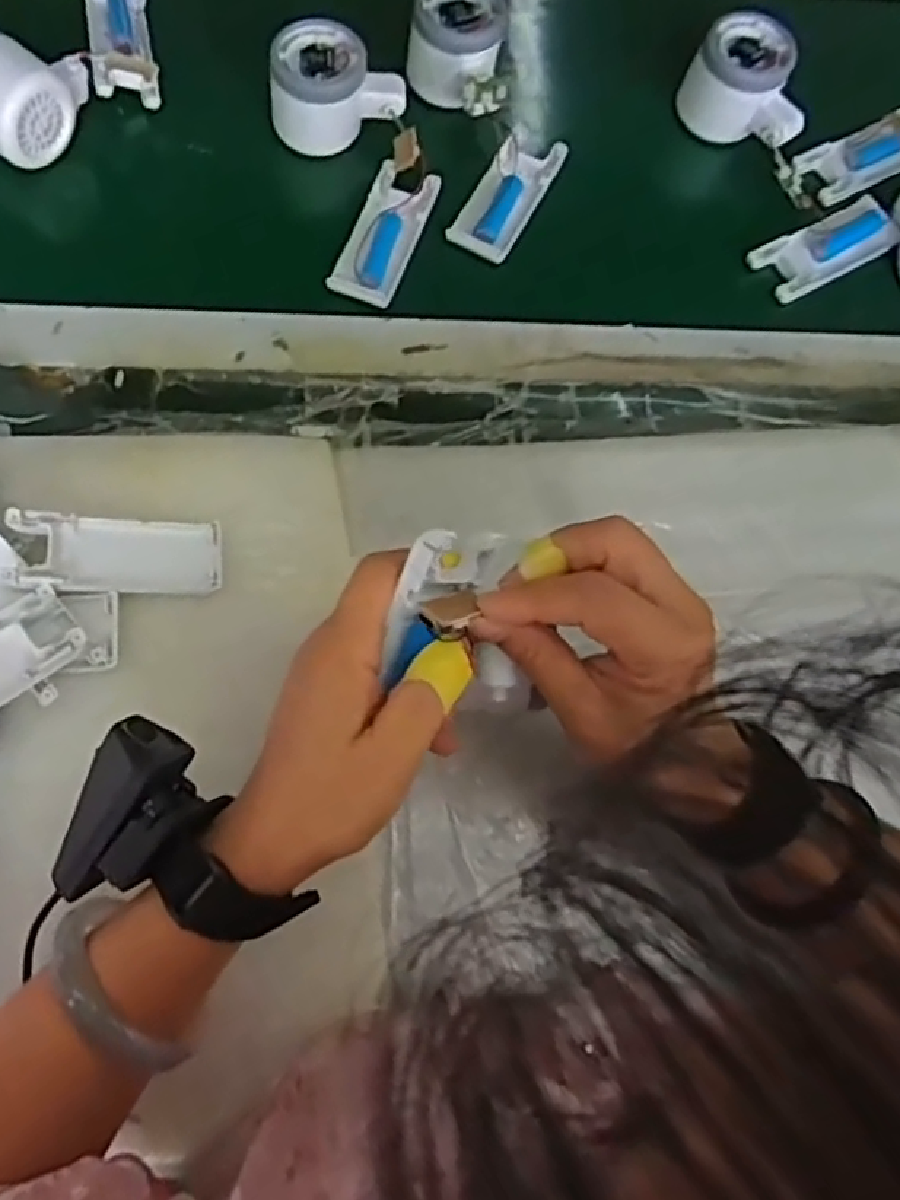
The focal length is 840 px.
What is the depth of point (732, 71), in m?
0.53
